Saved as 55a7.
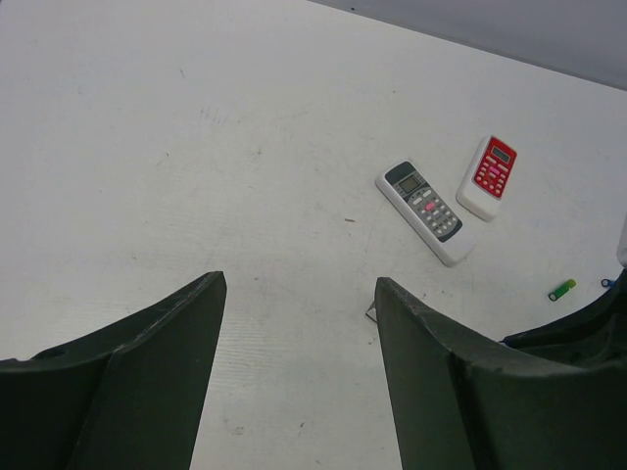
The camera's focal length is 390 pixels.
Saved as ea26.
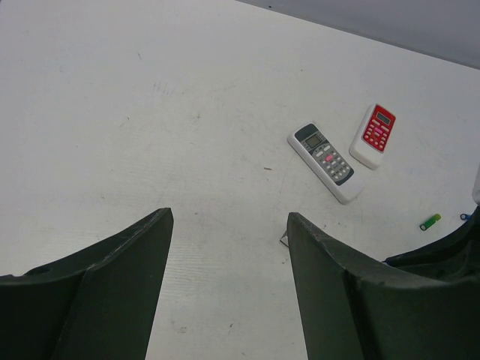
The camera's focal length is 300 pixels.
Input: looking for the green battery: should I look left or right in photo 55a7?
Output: Right
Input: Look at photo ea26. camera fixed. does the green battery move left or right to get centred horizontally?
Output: Left
